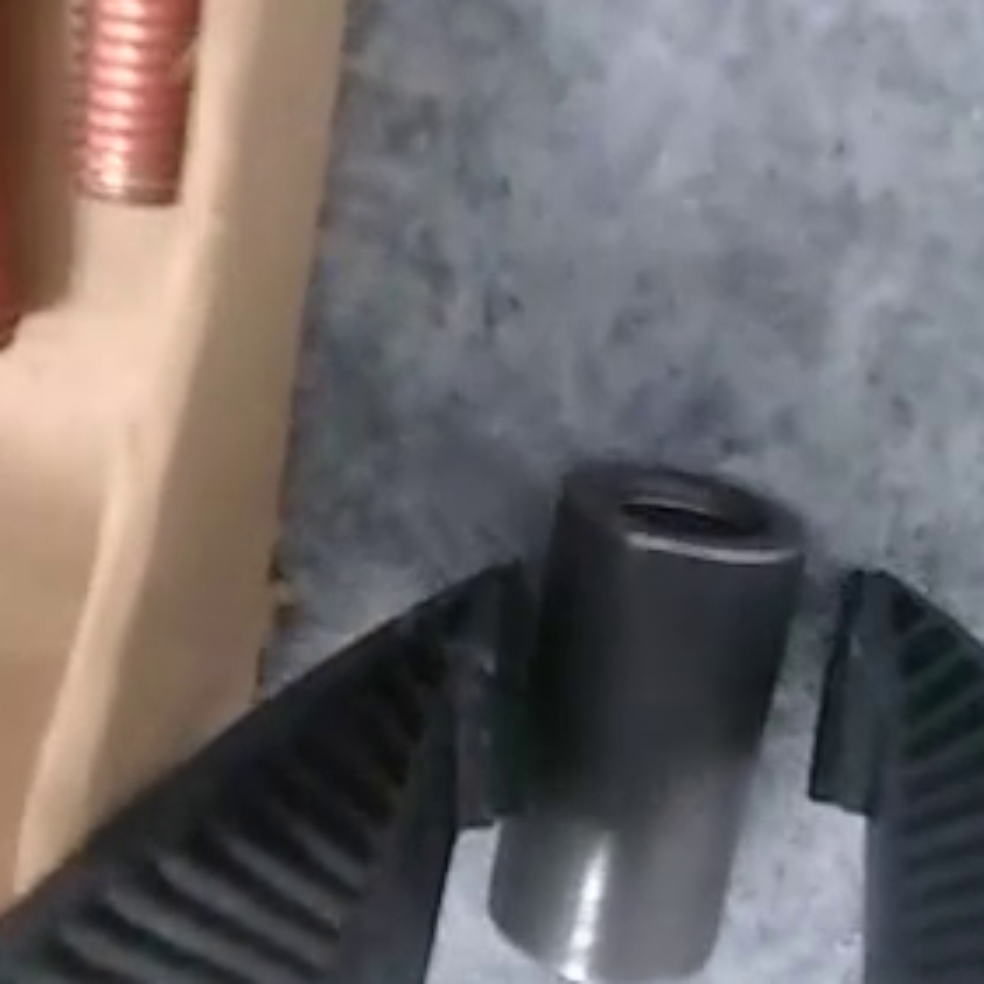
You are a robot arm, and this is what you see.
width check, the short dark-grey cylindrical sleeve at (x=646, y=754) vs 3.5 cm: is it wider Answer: No
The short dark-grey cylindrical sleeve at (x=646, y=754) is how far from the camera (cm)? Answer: 11.5 cm
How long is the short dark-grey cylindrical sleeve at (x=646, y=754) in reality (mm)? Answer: 39 mm
